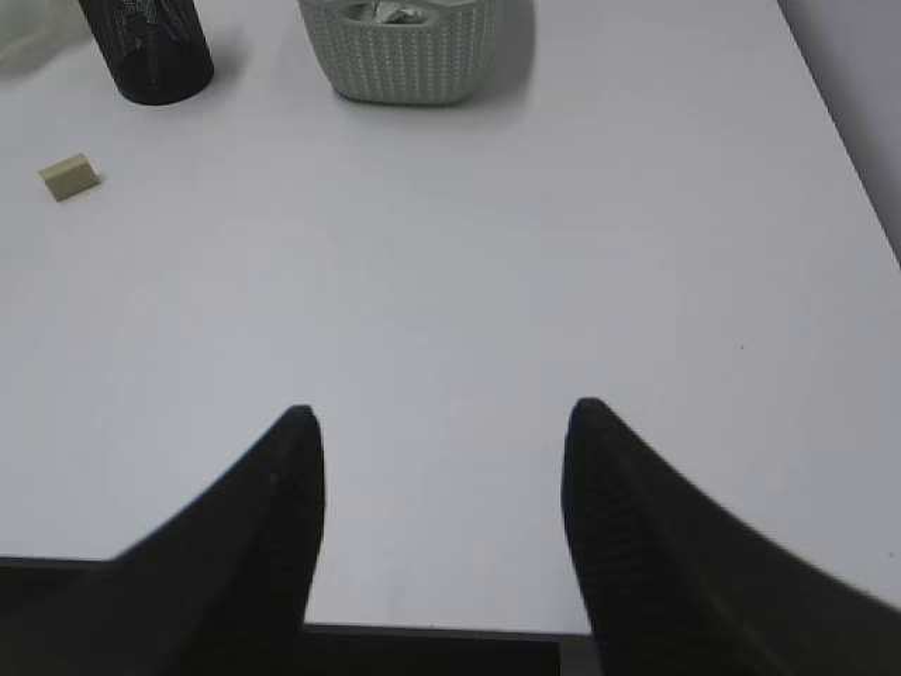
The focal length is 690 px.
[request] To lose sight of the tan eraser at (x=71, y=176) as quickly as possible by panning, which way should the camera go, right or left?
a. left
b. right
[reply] b.
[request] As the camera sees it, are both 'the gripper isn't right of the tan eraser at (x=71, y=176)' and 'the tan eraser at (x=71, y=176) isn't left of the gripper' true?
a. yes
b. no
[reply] b.
